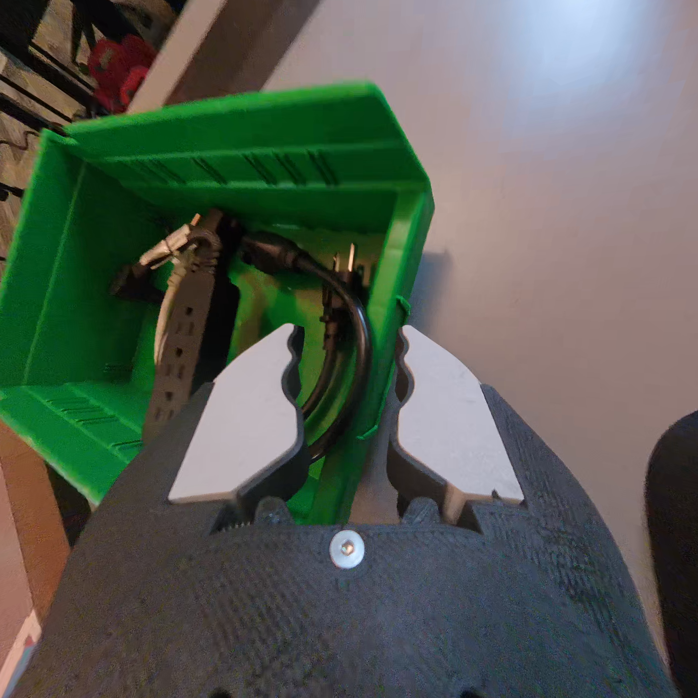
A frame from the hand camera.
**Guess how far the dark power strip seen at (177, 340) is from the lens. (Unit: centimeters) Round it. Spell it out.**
Nineteen centimetres

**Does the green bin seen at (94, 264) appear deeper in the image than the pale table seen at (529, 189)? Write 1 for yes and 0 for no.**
1

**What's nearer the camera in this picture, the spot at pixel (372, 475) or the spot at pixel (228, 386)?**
The spot at pixel (228, 386)

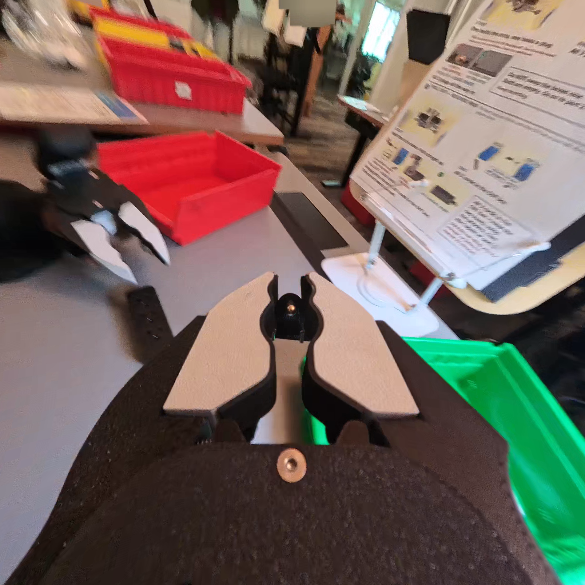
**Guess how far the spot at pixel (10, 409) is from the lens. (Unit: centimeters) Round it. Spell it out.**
Twenty-five centimetres

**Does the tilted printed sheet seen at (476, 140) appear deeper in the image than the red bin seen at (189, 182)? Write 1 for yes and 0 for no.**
0

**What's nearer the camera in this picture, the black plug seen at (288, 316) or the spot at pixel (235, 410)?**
The spot at pixel (235, 410)

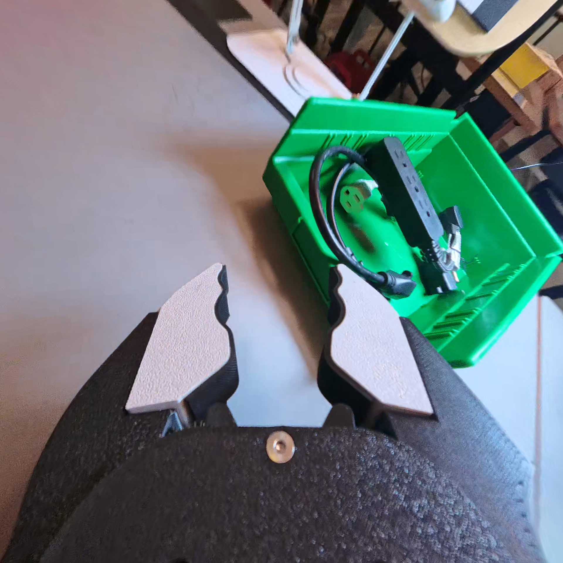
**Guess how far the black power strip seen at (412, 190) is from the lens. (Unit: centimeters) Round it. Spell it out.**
Twenty-four centimetres

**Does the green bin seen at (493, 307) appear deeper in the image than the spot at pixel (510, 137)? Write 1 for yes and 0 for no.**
0

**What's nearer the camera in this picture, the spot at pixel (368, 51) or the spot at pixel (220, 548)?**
The spot at pixel (220, 548)

